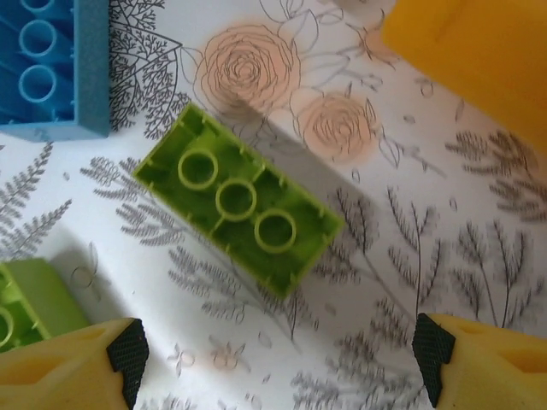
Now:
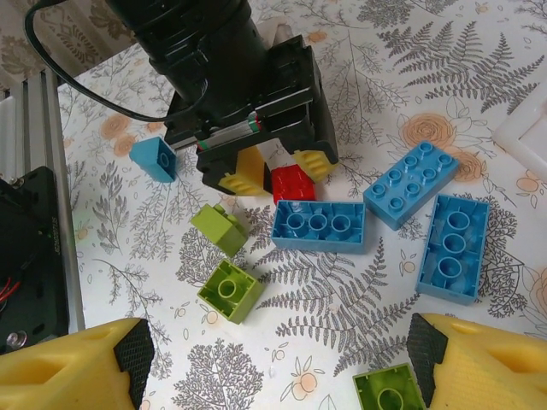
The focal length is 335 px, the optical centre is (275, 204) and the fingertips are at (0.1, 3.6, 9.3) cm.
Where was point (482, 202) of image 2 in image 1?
out of view
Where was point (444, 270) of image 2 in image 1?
[32, 92]
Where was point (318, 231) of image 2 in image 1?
out of view
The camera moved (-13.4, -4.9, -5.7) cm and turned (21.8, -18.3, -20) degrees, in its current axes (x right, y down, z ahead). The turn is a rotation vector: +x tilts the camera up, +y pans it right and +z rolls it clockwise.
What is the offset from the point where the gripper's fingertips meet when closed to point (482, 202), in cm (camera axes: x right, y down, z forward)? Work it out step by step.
Match in image 1: out of view, so can't triangulate
Depth ≈ 20.9 cm
Right of the camera = (x - centre x) * depth / focal length = (482 - 275) * 20.9 / 335 = 12.9 cm
Down from the camera = (y - centre y) * depth / focal length = (202 - 204) * 20.9 / 335 = -0.1 cm
Offset = (right, down, depth) - fingertips = (12.9, -0.1, 20.9) - (0.1, 3.6, 9.3) = (12.8, -3.7, 11.6) cm
Between the fingers? no
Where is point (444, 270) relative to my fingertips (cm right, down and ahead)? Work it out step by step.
Match in image 1: (32, 92)
Lens distortion: small
Without the rotation = (32, 92) rotated by (-21.8, 18.3, 20) degrees = (199, 184)
Parallax in x = 199 - 444 = -245 px
Pixels from centre = 199 - 275 = -76 px
Depth = (focal length * move right - pixels from centre * move ahead) / parallax = (335 * (-13.4) - (-76) * (-5.7)) / (-245) = (-4489 - 433.2) / (-245) = -4922.2 / (-245) = 20.1 cm
Right of the camera = (x - centre x) * depth / focal length = (444 - 275) * 20.1 / 335 = 10.1 cm
Down from the camera = (y - centre y) * depth / focal length = (270 - 204) * 20.1 / 335 = 4.0 cm
Offset = (right, down, depth) - fingertips = (10.1, 4.0, 20.1) - (0.1, 3.6, 9.3) = (10.0, 0.4, 10.8) cm
Between the fingers? no
